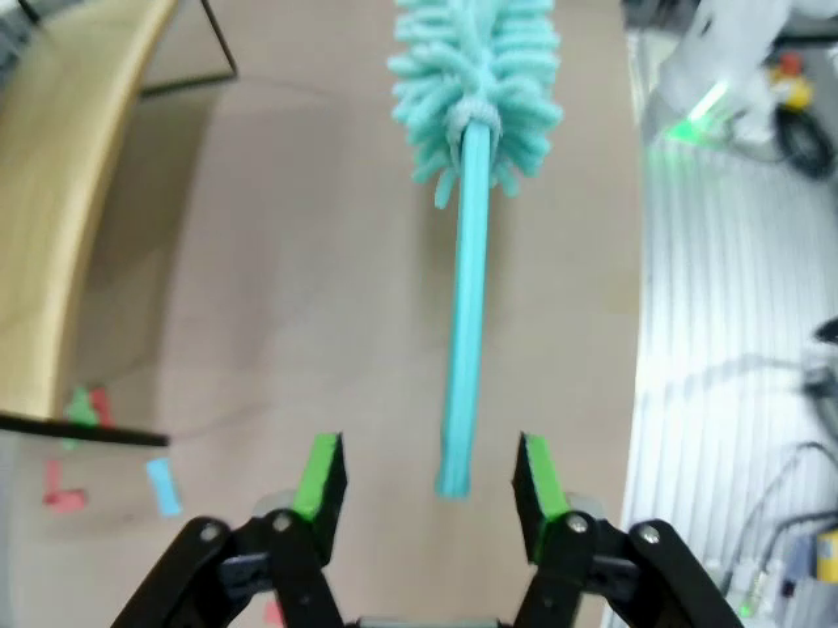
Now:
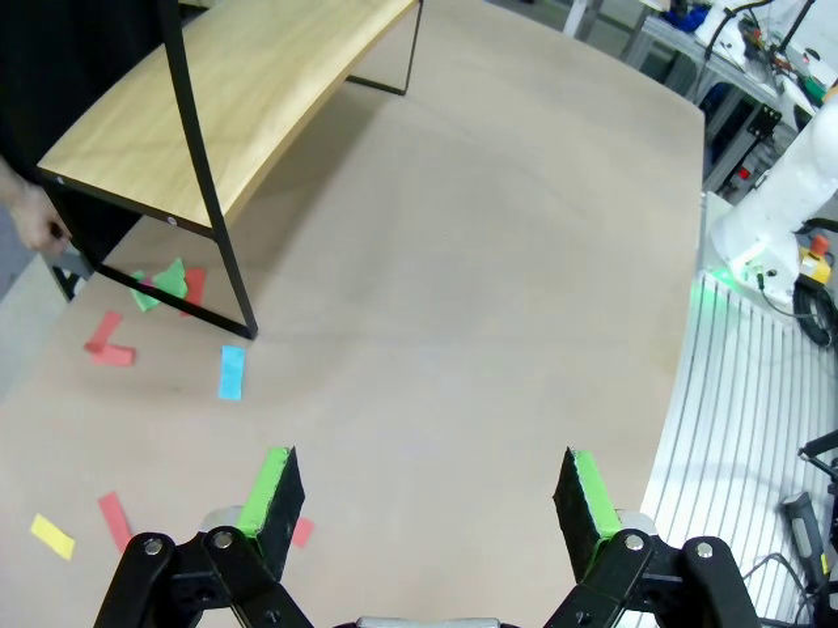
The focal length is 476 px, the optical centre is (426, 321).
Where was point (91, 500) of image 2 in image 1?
out of view
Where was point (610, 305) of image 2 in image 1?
[541, 254]
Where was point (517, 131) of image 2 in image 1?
[377, 62]
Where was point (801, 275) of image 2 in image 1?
[777, 103]
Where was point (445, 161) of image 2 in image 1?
[299, 142]
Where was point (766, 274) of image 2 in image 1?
[733, 117]
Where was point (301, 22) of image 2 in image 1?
[59, 95]
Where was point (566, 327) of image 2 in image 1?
[490, 306]
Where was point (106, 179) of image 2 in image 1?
out of view
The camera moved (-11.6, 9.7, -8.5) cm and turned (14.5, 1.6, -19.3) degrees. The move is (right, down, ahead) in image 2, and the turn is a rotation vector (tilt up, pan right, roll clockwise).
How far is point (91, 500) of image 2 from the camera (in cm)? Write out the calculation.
In image 1: out of view, so can't triangulate
Estimated depth: about 32.1 cm
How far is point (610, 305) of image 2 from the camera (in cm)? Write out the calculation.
In image 1: (541, 254)
Lens distortion: too large to triangulate
Estimated depth: about 49.9 cm
